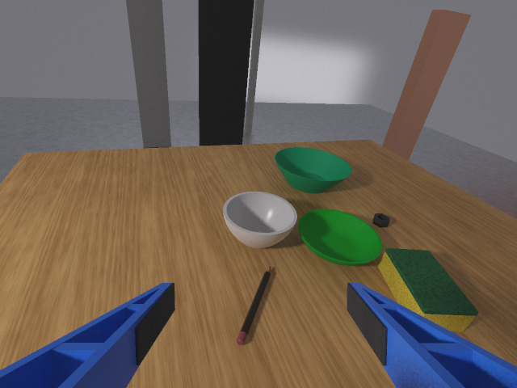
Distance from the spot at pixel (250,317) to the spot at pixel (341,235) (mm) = 223
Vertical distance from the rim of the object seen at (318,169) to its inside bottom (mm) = 48
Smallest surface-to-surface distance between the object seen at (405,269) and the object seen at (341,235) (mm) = 4
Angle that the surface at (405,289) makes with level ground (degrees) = 89
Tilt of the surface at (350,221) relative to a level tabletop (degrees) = 54
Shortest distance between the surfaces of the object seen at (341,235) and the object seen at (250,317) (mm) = 62
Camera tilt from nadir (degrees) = 59
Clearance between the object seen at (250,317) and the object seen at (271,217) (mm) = 28
